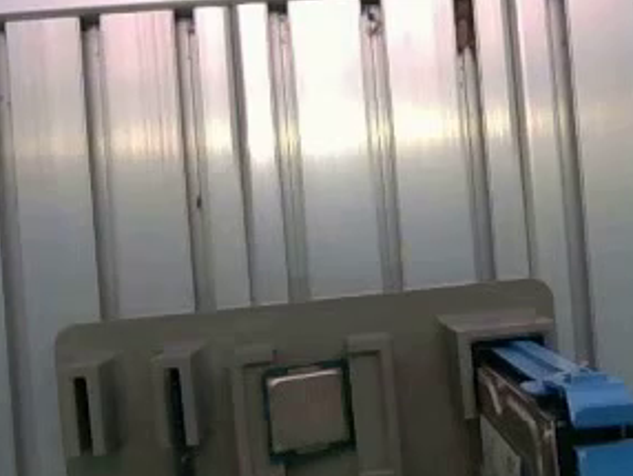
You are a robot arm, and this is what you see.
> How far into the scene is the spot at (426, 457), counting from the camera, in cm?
36.3 centimeters.
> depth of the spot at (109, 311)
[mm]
Depth: 380 millimeters.
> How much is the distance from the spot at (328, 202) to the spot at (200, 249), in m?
My estimate is 0.058 meters.
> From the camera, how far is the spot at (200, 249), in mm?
Maybe 380 millimeters.
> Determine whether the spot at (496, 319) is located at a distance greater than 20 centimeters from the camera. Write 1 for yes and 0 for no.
1
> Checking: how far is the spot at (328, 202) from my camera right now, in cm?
Maybe 37.5 centimeters.
